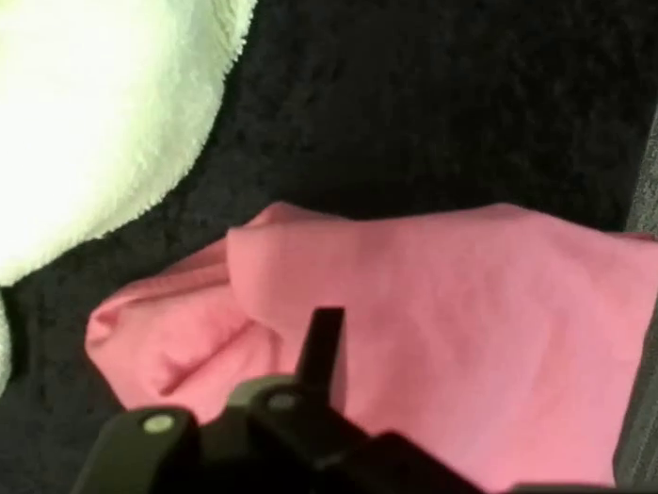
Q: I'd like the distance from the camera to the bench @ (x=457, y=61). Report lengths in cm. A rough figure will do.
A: 24cm
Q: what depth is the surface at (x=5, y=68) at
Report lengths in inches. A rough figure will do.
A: 7in
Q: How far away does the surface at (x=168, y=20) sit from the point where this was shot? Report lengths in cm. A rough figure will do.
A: 17cm
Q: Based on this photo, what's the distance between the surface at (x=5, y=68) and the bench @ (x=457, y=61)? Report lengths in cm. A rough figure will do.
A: 14cm
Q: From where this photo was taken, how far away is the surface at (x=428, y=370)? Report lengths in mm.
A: 211mm
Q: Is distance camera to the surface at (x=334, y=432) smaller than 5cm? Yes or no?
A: No
